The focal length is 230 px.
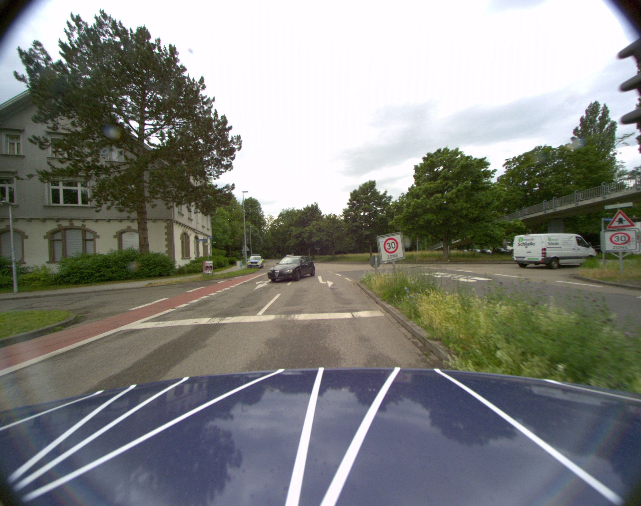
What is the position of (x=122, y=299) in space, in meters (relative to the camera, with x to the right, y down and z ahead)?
(-8.83, 1.94, 9.99)

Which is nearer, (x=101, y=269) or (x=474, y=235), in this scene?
(x=101, y=269)

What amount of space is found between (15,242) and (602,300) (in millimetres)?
32603

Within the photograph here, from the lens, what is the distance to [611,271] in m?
10.6

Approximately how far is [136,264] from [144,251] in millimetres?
1648

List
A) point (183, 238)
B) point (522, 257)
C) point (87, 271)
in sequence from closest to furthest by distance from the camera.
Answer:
point (87, 271)
point (522, 257)
point (183, 238)

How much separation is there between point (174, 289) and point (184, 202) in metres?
5.61

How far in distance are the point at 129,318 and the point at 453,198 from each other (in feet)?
83.8

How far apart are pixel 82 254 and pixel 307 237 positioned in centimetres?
3175

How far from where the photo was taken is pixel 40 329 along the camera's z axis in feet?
17.8

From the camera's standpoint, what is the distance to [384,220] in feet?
101

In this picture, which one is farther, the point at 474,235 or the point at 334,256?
the point at 334,256

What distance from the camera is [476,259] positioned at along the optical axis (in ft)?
87.9

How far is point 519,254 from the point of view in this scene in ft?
50.2

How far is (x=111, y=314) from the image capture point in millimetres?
7404

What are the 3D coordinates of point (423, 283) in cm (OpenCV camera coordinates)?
(265, 74, 590)

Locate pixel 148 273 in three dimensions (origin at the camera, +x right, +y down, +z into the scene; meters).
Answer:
(-12.05, 1.23, 15.65)

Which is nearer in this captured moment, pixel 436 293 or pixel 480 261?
pixel 436 293

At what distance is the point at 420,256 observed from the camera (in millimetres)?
33623

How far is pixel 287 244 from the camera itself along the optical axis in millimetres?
65877

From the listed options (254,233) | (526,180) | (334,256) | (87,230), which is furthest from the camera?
(254,233)

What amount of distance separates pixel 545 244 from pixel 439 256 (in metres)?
18.0

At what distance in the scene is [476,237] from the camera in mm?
25084
